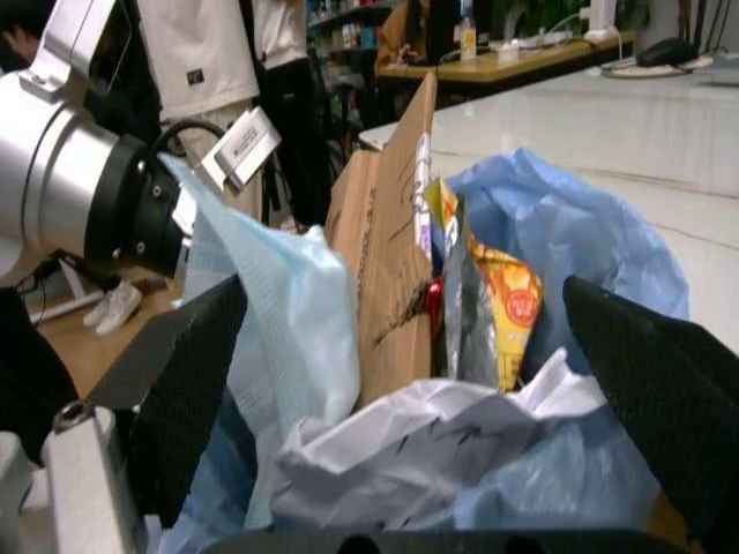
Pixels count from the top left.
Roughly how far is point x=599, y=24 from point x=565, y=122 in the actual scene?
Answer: 1318 mm
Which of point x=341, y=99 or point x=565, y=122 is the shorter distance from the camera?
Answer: point x=565, y=122
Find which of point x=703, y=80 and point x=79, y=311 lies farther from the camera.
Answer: point x=79, y=311
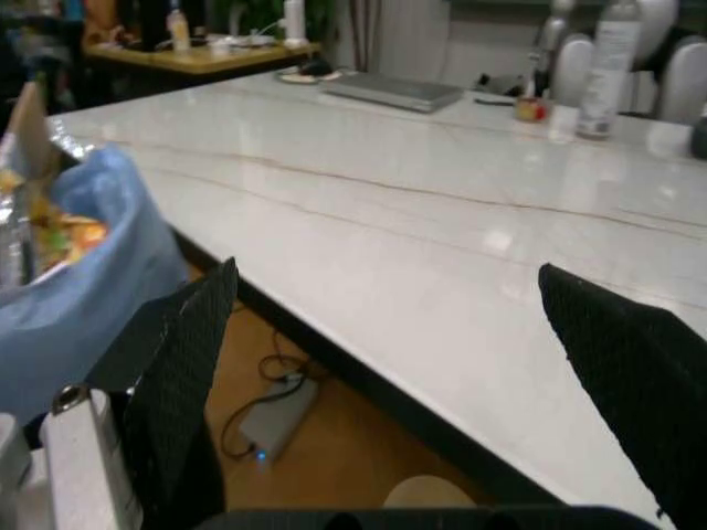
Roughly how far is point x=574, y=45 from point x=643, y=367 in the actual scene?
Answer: 984 mm
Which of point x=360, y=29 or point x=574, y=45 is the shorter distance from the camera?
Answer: point x=574, y=45
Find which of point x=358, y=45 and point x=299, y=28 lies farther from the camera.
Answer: point x=358, y=45
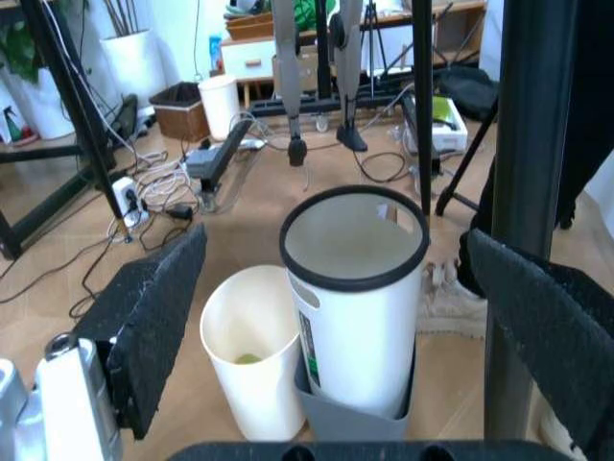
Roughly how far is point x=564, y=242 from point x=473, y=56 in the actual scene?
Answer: 1355 mm
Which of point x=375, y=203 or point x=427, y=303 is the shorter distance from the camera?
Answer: point x=375, y=203
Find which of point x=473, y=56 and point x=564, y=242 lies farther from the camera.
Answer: point x=473, y=56
